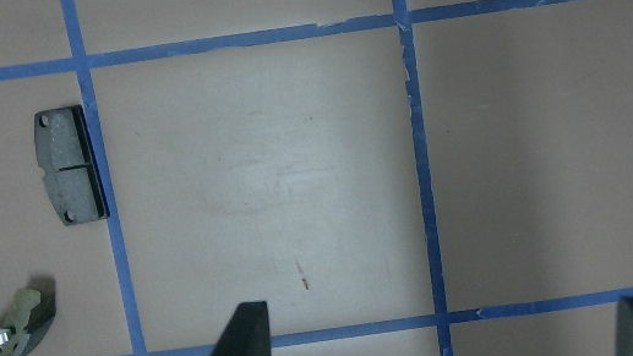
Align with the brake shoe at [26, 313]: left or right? left
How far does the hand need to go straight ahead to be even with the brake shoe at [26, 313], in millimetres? 245
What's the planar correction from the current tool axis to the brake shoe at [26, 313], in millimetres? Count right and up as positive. [-289, -125]
